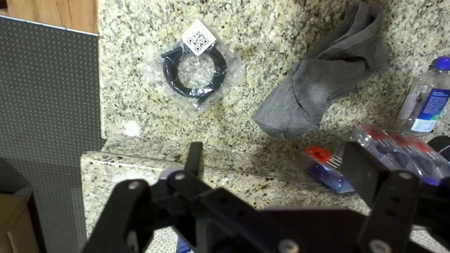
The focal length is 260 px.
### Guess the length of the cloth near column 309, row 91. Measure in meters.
0.320 m

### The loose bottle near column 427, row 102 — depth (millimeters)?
554 mm

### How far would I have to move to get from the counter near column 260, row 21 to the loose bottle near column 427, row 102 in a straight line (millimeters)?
399 mm

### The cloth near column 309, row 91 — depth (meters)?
0.512 m

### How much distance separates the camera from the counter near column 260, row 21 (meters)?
0.517 m

